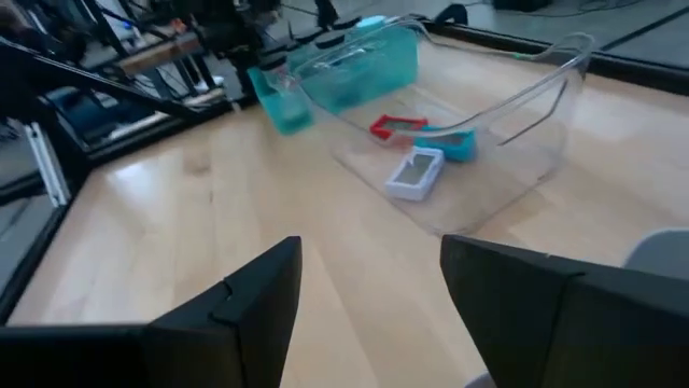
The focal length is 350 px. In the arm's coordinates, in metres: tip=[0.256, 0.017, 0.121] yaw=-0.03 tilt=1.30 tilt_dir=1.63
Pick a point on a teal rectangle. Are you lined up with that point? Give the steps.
Teal rectangle: pixel (447, 142)
Where the gripper would land, going straight down: below the image
Error right in the image ≈ 0.063 m
Error up in the image ≈ 0.245 m
Image right, in the arm's axes = (cos(yaw), sin(yaw)) = (cos(-0.03), sin(-0.03)) = (1.000, -0.030)
Image up, in the arm's axes = (-sin(yaw), cos(yaw)) = (0.030, 1.000)
Move = error right × image right + error up × image up = 0.063 × (1.000, -0.030) + 0.245 × (0.030, 1.000) = (0.070, 0.243) m
New position = tip + move = (0.256, 0.017) + (0.070, 0.243) = (0.326, 0.260) m
Distance to move = √(0.070² + 0.243²) = 0.253 m
Lined up (within 0.02 m)? 0.253 ≥ 0.02, so no
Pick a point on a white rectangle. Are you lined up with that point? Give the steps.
White rectangle: pixel (413, 171)
Where the gripper would land, going straight down: below the image
Error right in the image ≈ 0.023 m
Error up in the image ≈ 0.208 m
Image right, in the arm's axes = (cos(yaw), sin(yaw)) = (cos(-0.03), sin(-0.03)) = (1.000, -0.030)
Image up, in the arm's axes = (-sin(yaw), cos(yaw)) = (0.030, 1.000)
Move = error right × image right + error up × image up = 0.023 × (1.000, -0.030) + 0.208 × (0.030, 1.000) = (0.029, 0.207) m
New position = tip + move = (0.256, 0.017) + (0.029, 0.207) = (0.285, 0.224) m
Distance to move = √(0.029² + 0.207²) = 0.209 m
Lined up (within 0.02 m)? 0.209 ≥ 0.02, so no
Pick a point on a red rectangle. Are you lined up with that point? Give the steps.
Red rectangle: pixel (396, 124)
Where the gripper would land, going straight down: below the image
Error right in the image ≈ 0.018 m
Error up in the image ≈ 0.313 m
Image right, in the arm's axes = (cos(yaw), sin(yaw)) = (cos(-0.03), sin(-0.03)) = (1.000, -0.030)
Image up, in the arm's axes = (-sin(yaw), cos(yaw)) = (0.030, 1.000)
Move = error right × image right + error up × image up = 0.018 × (1.000, -0.030) + 0.313 × (0.030, 1.000) = (0.027, 0.312) m
New position = tip + move = (0.256, 0.017) + (0.027, 0.312) = (0.283, 0.329) m
Distance to move = √(0.027² + 0.312²) = 0.313 m
Lined up (within 0.02 m)? 0.313 ≥ 0.02, so no
